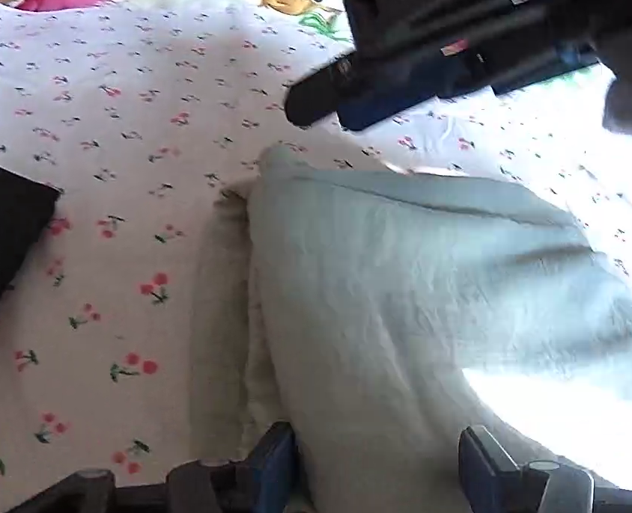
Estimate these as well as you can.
> distance from camera to the pale green pants located at column 433, row 295? (Unit: inches) Number only.
7.1
> I need the actual distance from the cherry-print sheet located at column 134, row 146 to the pale green pants located at column 433, row 295, not the on-screen one. (Unit: inches) Number only.
8.7
> Does the spot at pixel column 293, row 319 appear closer to the camera than the cherry-print sheet located at column 134, row 146 in this picture? Return a boolean.
true
> Ranking the spot at pixel column 64, row 52 and the spot at pixel column 15, row 454 by distance from the camera, which comes out farther?
spot at pixel column 64, row 52
